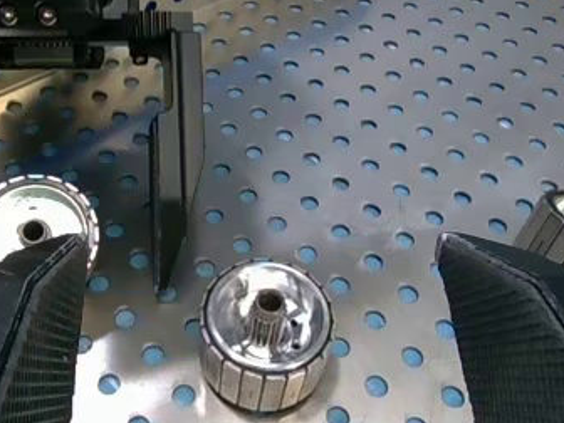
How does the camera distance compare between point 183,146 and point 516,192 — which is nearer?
point 183,146

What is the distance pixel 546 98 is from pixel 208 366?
0.190m

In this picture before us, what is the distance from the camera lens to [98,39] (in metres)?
0.186

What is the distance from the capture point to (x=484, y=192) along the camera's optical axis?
9.71 inches

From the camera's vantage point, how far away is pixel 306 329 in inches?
6.88

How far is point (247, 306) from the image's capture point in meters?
0.178

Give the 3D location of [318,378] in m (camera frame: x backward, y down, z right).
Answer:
(-0.181, 0.045, 0.009)

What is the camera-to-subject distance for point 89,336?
0.617 ft

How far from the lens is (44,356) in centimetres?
7.7

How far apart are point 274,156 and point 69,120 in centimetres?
7.8

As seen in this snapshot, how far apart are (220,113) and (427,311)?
4.12 inches

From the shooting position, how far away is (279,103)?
261 millimetres

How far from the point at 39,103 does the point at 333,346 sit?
14.2 centimetres

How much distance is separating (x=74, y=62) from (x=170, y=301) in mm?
79

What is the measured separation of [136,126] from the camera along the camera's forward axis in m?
0.243

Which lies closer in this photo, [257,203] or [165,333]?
[165,333]

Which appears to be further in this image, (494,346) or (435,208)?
(435,208)

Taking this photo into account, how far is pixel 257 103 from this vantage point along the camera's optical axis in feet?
0.851

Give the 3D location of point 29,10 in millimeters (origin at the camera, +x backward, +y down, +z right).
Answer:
(-159, -51, -65)

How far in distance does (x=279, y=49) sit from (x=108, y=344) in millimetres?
152

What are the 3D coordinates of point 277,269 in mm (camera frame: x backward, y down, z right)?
(-182, 16, -2)

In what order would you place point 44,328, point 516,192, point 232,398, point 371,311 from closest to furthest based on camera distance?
point 44,328
point 232,398
point 371,311
point 516,192

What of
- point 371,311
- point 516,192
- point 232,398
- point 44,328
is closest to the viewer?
point 44,328
